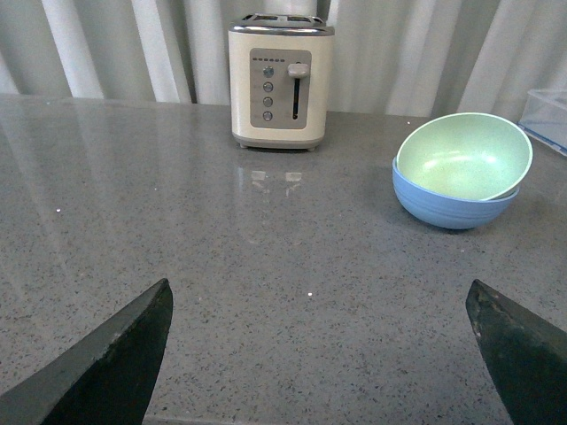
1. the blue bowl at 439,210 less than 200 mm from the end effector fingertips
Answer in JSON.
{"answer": false}
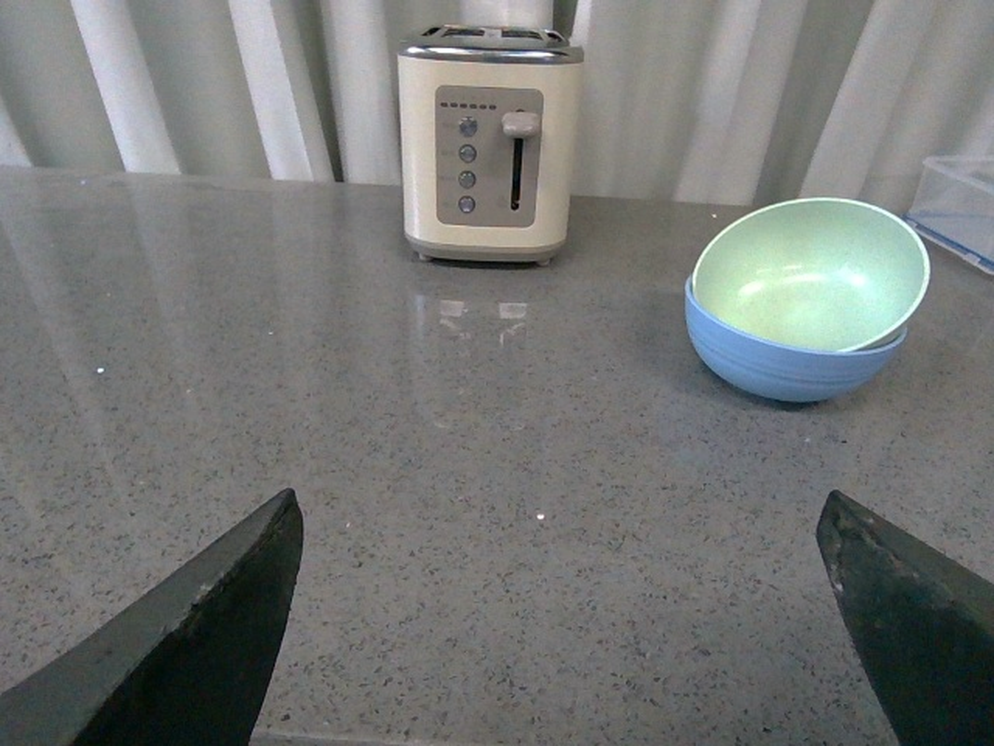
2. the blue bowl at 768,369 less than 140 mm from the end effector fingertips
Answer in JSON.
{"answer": false}
